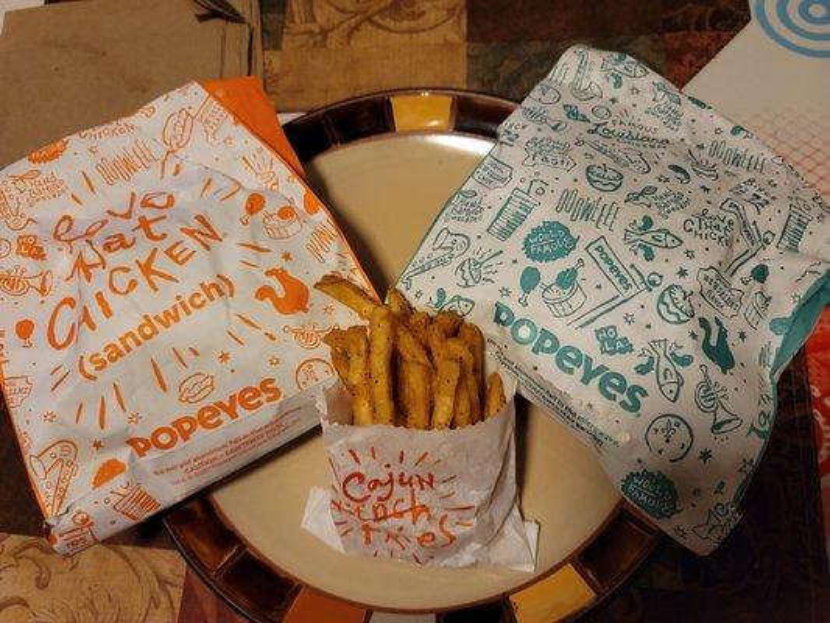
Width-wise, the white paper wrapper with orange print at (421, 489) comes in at eleven centimetres.
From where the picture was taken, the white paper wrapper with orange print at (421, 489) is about fifty-eight centimetres away.
